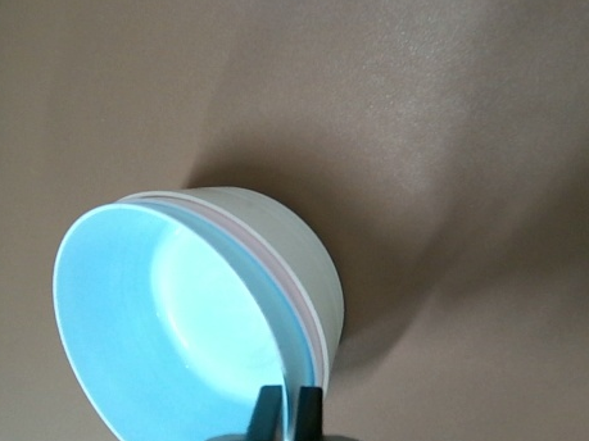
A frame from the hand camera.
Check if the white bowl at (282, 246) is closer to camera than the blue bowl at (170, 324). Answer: yep
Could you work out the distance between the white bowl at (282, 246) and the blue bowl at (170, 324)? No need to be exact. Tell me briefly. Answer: Best guess: 9 cm.
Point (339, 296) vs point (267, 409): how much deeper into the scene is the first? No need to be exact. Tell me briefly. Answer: Depth difference is 7 cm.
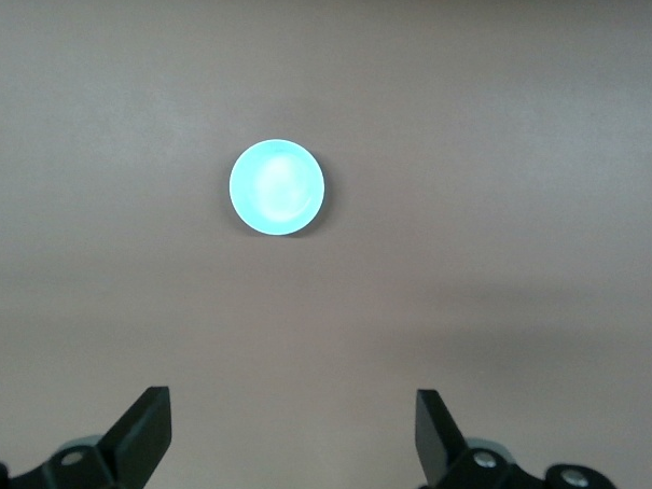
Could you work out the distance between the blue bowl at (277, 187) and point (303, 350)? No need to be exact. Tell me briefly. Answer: Best guess: 23 cm.
